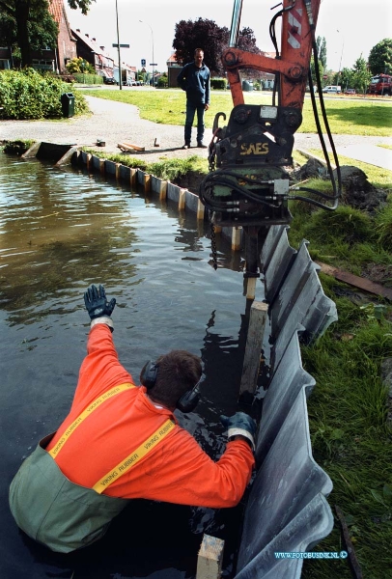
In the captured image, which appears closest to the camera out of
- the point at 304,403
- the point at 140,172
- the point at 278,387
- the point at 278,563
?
the point at 278,563

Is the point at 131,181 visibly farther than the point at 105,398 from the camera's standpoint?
Yes

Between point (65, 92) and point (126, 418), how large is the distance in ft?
73.2

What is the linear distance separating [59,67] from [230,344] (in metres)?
63.5

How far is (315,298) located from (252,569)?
2445 mm

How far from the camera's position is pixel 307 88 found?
508 cm

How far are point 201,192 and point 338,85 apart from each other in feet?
248

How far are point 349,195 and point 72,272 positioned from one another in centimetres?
461

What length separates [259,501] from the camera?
9.53 feet

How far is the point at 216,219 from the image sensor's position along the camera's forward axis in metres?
4.47

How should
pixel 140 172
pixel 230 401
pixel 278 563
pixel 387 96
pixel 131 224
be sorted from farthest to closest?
1. pixel 387 96
2. pixel 140 172
3. pixel 131 224
4. pixel 230 401
5. pixel 278 563

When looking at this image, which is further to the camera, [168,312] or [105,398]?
[168,312]

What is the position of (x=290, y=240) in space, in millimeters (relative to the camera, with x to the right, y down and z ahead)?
(1467, -760, 7137)

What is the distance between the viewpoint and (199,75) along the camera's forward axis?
39.6ft

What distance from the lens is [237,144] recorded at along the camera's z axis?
14.0 feet

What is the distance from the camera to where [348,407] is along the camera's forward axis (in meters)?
3.66

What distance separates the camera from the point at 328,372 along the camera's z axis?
409 centimetres

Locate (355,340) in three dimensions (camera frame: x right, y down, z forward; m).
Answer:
(1.53, 0.48, 4.38)

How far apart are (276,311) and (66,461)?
12.0 feet

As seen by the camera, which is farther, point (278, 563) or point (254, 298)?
point (254, 298)

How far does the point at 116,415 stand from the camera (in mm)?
2619

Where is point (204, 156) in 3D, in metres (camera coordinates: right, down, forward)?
(0.22, -3.62, 12.49)

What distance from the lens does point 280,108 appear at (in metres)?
4.30
